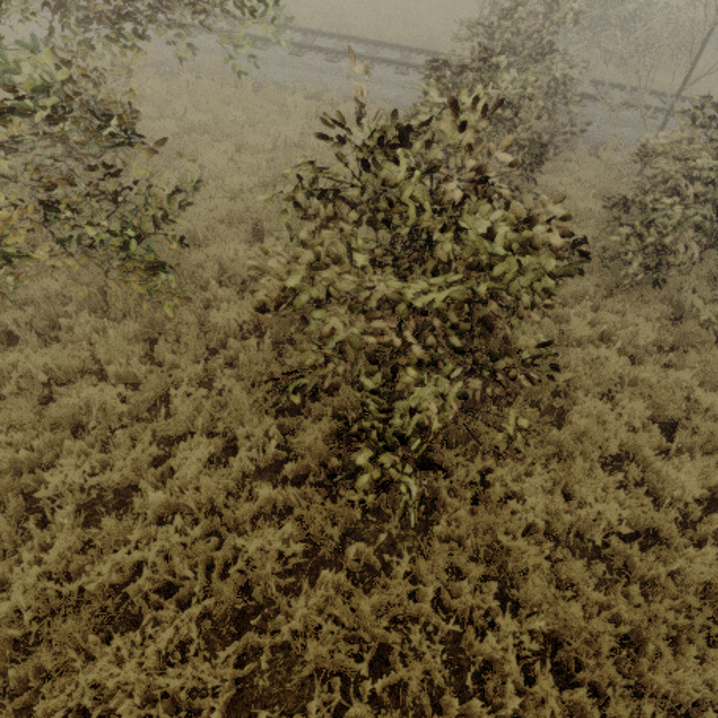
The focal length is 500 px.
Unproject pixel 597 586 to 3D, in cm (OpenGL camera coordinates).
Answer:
(255, -240, -532)

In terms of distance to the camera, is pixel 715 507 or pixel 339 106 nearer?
pixel 715 507

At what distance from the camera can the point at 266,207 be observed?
4.45 m

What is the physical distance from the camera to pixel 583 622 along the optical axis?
4.51 metres

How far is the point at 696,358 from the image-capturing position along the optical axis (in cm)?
710

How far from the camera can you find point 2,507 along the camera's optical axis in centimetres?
500

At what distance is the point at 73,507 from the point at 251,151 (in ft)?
24.9

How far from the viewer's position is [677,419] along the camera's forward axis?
6.65m

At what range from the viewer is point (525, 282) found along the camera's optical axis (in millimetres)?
4009

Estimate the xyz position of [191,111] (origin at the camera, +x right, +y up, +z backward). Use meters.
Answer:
(-3.72, 5.60, -11.30)

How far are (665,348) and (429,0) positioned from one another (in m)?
22.1

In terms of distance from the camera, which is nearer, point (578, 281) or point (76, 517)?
point (76, 517)

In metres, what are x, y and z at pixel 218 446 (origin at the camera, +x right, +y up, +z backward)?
(-1.55, -0.95, -5.85)

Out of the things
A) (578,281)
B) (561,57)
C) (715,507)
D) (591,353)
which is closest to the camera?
(715,507)

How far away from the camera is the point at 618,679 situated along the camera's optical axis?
15.1ft

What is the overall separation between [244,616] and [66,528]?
184cm

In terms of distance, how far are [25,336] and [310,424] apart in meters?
3.89

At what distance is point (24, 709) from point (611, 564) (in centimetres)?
557

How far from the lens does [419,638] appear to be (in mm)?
4513

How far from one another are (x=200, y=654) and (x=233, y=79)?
42.2 feet

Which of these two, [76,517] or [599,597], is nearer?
[599,597]

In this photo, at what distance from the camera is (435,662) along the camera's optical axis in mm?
4749

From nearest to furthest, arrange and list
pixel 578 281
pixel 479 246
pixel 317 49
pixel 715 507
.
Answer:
pixel 479 246 < pixel 715 507 < pixel 578 281 < pixel 317 49
